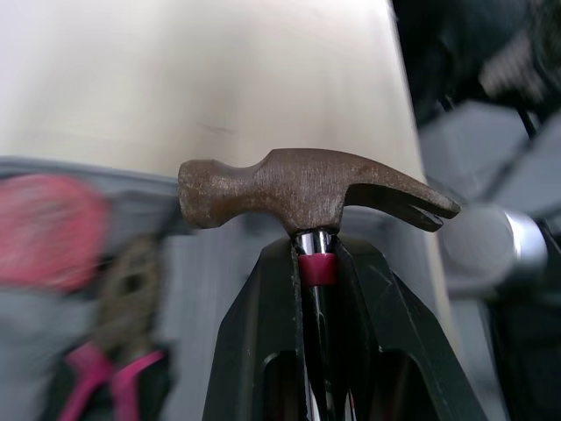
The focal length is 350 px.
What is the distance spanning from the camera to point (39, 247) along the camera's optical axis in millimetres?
153

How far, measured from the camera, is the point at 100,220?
0.563ft

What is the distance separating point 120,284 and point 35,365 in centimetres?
4.4

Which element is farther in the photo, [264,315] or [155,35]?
[155,35]

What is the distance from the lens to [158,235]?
0.173m

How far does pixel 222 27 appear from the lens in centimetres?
26.6

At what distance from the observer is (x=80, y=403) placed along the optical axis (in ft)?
0.438

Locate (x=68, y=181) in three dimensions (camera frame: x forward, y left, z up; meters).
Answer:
(0.171, 0.109, 0.013)

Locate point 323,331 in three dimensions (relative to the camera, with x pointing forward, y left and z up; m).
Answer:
(0.077, -0.009, -0.028)

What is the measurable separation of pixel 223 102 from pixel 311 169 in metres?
0.164

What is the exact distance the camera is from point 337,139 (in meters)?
0.246

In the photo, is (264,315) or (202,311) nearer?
(264,315)

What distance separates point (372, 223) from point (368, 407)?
0.491 ft

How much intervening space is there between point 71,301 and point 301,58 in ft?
0.755

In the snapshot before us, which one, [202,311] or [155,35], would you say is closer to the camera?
[202,311]

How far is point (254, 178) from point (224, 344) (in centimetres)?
4.5

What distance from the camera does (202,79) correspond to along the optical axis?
0.239m

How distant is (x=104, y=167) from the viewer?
19.0 cm

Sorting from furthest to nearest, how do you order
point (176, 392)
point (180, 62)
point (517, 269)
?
point (517, 269) > point (180, 62) > point (176, 392)

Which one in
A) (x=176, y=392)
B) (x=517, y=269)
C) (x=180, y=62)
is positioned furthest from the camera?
(x=517, y=269)

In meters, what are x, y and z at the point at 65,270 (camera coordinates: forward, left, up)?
(0.154, 0.100, -0.029)

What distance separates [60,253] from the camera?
156 millimetres
